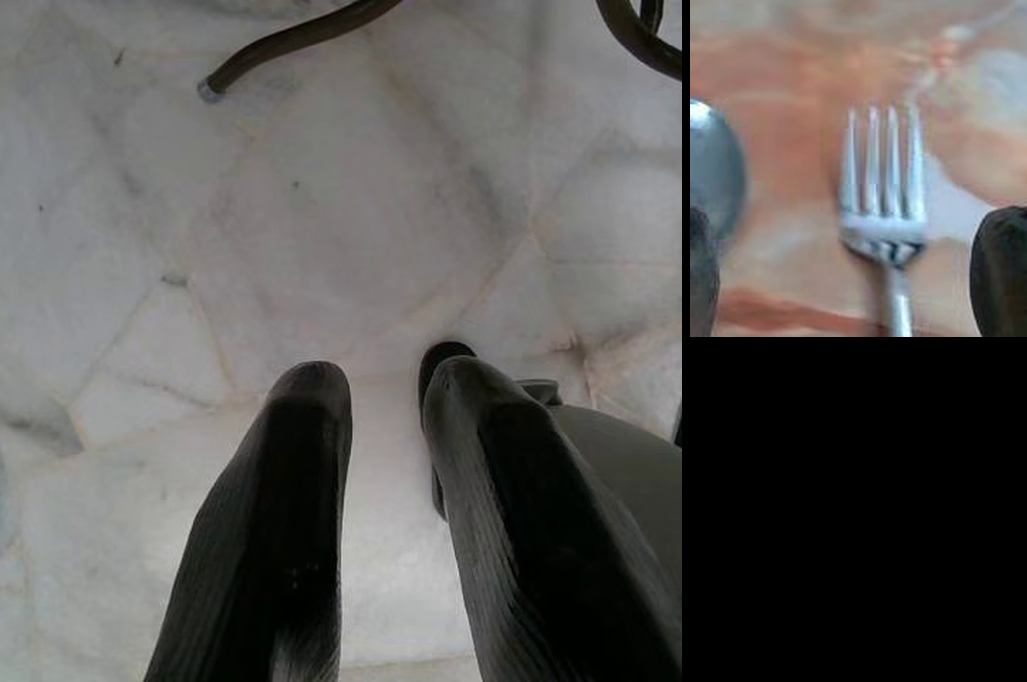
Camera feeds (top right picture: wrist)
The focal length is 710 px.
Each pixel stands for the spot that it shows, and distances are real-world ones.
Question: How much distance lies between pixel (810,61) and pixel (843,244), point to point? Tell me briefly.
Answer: Straight line: 9.8 cm.

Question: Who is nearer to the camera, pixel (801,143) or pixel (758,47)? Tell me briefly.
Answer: Pixel (801,143) is the nearer one.

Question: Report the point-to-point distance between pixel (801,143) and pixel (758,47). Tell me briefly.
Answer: Looks like 6.3 cm.

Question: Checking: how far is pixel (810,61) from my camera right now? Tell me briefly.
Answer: Pixel (810,61) sits about 26.7 cm away.

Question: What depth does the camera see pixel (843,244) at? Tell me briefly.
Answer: 19.1 cm from the camera.

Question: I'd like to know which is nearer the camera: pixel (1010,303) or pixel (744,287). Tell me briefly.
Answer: Pixel (1010,303) is closer.

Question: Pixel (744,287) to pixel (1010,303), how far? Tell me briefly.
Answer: Just about 9.8 cm.

